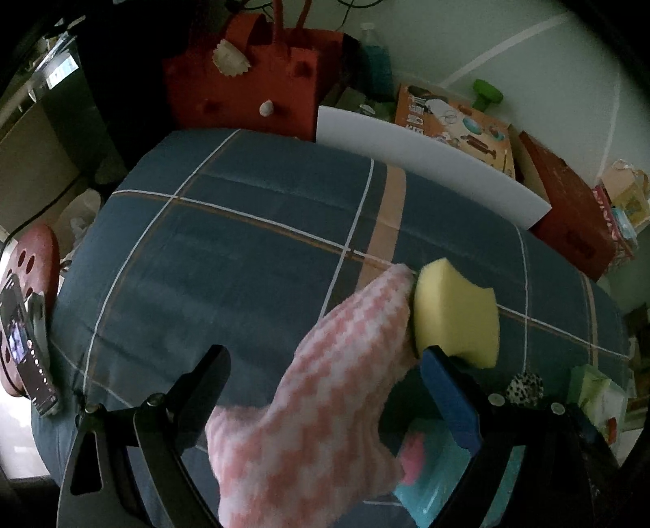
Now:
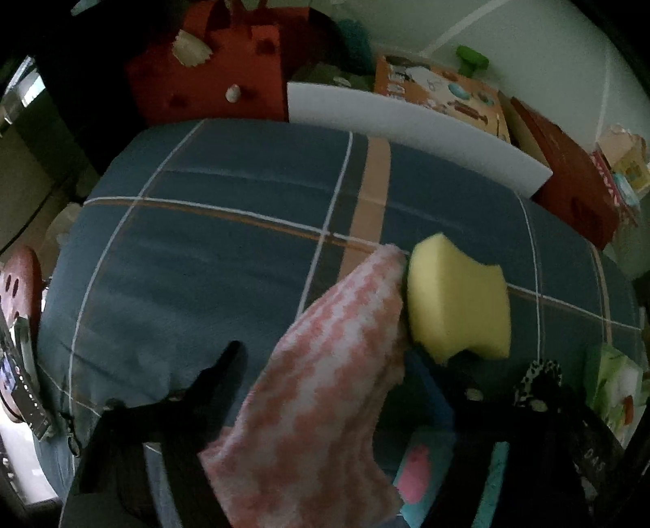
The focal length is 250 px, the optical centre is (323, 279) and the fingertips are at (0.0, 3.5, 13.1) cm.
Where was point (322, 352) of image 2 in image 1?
[347, 344]
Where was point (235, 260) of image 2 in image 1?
[263, 263]
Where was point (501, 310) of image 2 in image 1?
[492, 328]
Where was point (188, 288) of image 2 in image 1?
[220, 283]
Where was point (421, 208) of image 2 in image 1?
[429, 234]
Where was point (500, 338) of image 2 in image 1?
[489, 351]
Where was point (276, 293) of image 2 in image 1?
[301, 295]
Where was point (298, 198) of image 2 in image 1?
[324, 215]
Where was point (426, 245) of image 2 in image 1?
[432, 267]
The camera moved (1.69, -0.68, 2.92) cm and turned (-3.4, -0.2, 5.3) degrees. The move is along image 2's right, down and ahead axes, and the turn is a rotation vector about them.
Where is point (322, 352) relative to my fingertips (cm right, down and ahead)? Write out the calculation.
Match in image 1: (347, 344)
Lens distortion: small
With the camera's turn undone = (347, 344) rotated by (3.4, 0.2, -5.3) degrees = (353, 326)
Parallax in x = 353 - 322 = 31 px
Pixels from centre = 353 - 323 = 30 px
Depth = (focal length × move right - pixels from centre × move ahead) / parallax = (250 × 1.69 - 30 × 2.92) / 31 = (422.5 - 87.6) / 31 = 334.9 / 31 = 10.8 cm
Right of the camera = (x - centre x) × depth / focal length = (322 - 323) × 10.8 / 250 = 0.0 cm
Down from the camera = (y - centre y) × depth / focal length = (352 - 279) × 10.8 / 250 = 3.2 cm
Offset = (right, down, depth) - fingertips = (0.0, 3.2, 10.8) - (0.0, 3.5, 13.1) = (0.0, -0.3, -2.3) cm
If I closed now, would that point be between the fingertips? yes
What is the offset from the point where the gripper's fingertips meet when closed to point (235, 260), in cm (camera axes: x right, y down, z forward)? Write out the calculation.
Match in image 1: (263, 263)
Lens distortion: too large to triangulate
Depth by eye ≈ 18.2 cm
Right of the camera ≈ -6.8 cm
Down from the camera ≈ -1.4 cm
Offset = (right, down, depth) - fingertips = (-6.8, -1.4, 18.2) - (0.0, 3.5, 13.1) = (-6.8, -4.9, 5.1) cm
If I closed now, would that point be between the fingertips? no
